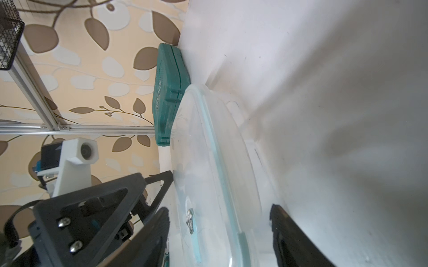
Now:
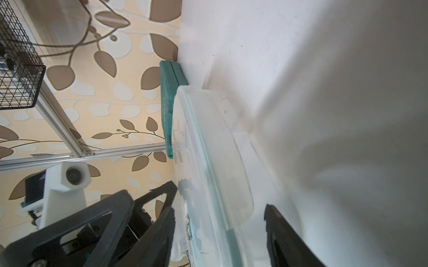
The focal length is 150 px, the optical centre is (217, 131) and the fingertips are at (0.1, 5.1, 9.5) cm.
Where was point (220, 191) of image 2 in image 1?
[235, 198]
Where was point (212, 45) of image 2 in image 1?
[221, 43]
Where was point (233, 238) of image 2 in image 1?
[244, 240]
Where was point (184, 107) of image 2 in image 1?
[198, 108]
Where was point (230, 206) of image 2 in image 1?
[242, 210]
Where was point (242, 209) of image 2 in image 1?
[252, 213]
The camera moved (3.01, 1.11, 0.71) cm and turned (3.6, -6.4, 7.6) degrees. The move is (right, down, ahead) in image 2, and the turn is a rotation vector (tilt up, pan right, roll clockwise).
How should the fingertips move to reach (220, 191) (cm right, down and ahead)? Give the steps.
In image 1: (235, 198)
Lens distortion: small
Corrected for the turn = (235, 198) rotated by (-3.6, 6.4, -7.6) degrees = (263, 207)
Disparity in x = 263 − 220 = 43 px
Pixels from centre = 263 − 217 = 46 px
Depth = (focal length × move right − pixels from centre × move ahead) / disparity = (150 × 3.01 − 46 × 0.71) / 43 = (451.5 − 32.66) / 43 = 418.84 / 43 = 9.7 cm
Right of the camera ≈ 0.2 cm
Down from the camera ≈ 3.7 cm
From the fingertips = (right, down, depth) − fingertips = (0.2, 3.7, 9.7) − (0.1, 5.1, 9.5) = (0.1, -1.4, 0.2) cm
Between the fingers? maybe
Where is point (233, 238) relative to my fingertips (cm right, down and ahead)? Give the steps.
In image 1: (244, 240)
Lens distortion: small
Corrected for the turn = (244, 240) rotated by (-3.6, 6.4, -7.6) degrees = (280, 253)
Disparity in x = 280 − 233 = 47 px
Pixels from centre = 280 − 217 = 63 px
Depth = (focal length × move right − pixels from centre × move ahead) / disparity = (150 × 3.01 − 63 × 0.71) / 47 = (451.5 − 44.73) / 47 = 406.77 / 47 = 8.7 cm
Right of the camera ≈ 0.9 cm
Down from the camera ≈ 5.8 cm
From the fingertips = (right, down, depth) − fingertips = (0.9, 5.8, 8.7) − (0.1, 5.1, 9.5) = (0.8, 0.7, -0.8) cm
Between the fingers? yes
